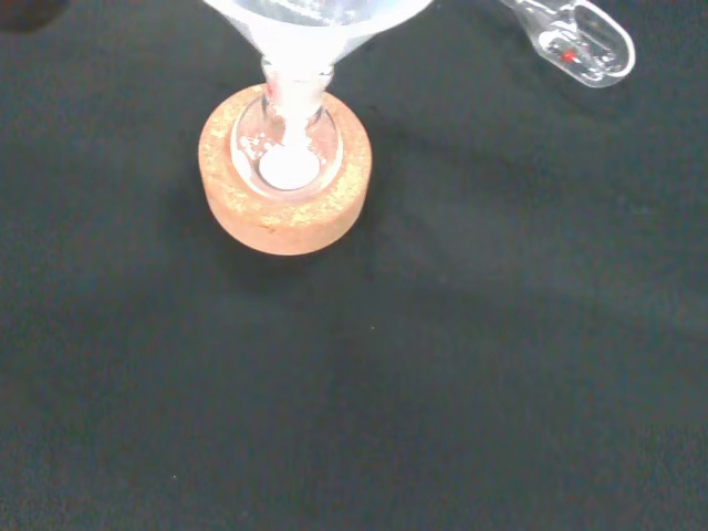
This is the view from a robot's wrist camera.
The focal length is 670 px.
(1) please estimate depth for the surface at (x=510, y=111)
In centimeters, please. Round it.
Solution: 37 cm
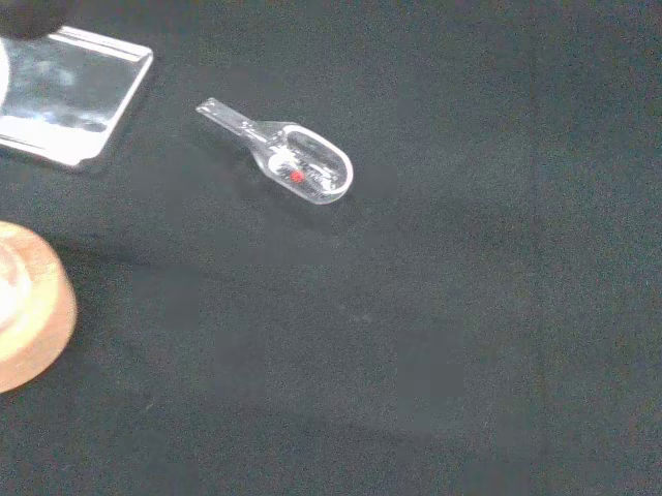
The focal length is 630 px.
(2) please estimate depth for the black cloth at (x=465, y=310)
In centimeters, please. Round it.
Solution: 35 cm
